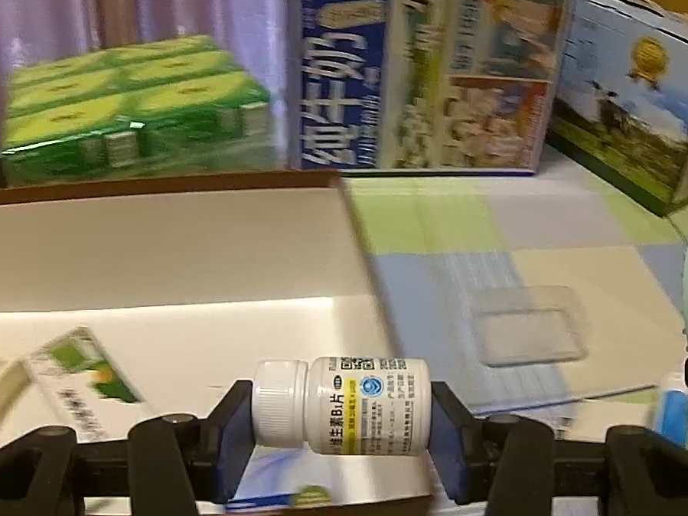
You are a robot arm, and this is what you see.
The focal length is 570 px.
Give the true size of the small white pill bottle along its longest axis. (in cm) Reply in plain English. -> A ruler laid along the small white pill bottle would read about 4.1 centimetres.
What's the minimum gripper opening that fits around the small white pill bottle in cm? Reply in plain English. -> To grasp the small white pill bottle, the gripper must open about 2.4 centimetres.
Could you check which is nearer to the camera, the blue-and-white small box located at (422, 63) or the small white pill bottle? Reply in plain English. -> Looking at the blue-and-white small box located at (422, 63) and the small white pill bottle, what sits nearer the lens is the small white pill bottle.
